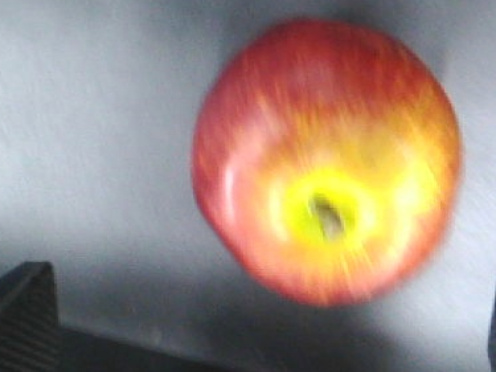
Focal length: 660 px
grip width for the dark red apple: 6.4 centimeters.
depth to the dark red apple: 14.6 centimeters.
